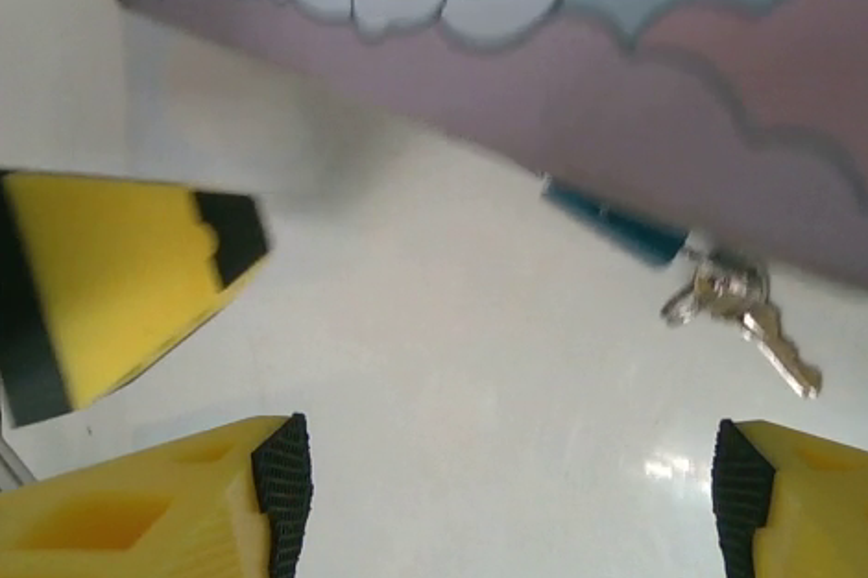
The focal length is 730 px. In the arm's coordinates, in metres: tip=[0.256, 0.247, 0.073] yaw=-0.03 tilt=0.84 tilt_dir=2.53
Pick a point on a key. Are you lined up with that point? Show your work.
Key: pixel (761, 318)
Going straight down, the gripper lands at: (733, 360)
Error right in the image ≈ 0.006 m
Error up in the image ≈ 0.008 m
Image right, in the arm's axes = (cos(yaw), sin(yaw)) = (cos(-0.03), sin(-0.03)) = (1.000, -0.030)
Image up, in the arm's axes = (-sin(yaw), cos(yaw)) = (0.030, 1.000)
Move = error right * image right + error up * image up = 0.006 * (1.000, -0.030) + 0.008 * (0.030, 1.000) = (0.006, 0.008) m
Goal = tip + move = (0.256, 0.247) + (0.006, 0.008) = (0.262, 0.255) m
Distance to move = sqrt(0.006^2 + 0.008^2) = 0.010 m
Lined up (within 0.02 m)? 0.010 < 0.02, so yes
